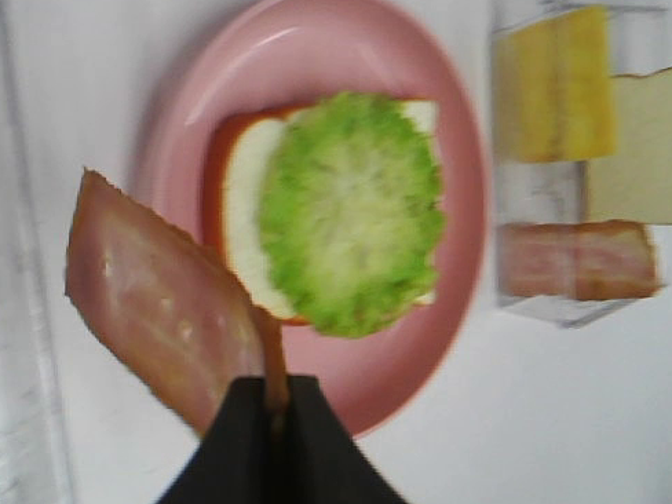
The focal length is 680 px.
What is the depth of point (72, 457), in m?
0.275
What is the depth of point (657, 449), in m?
0.600
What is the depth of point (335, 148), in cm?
31.5
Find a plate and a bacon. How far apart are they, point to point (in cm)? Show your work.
Plate: at (313, 42), depth ≈ 32.5 cm
Bacon: at (594, 259), depth ≈ 38.3 cm
Gap across the image ≈ 19.2 cm
Depth gap = 38.3 − 32.5 = 5.8 cm
Distance = √(gap across the image² + depth gap²) = √(19.2² + 5.8²) = 20.1 cm
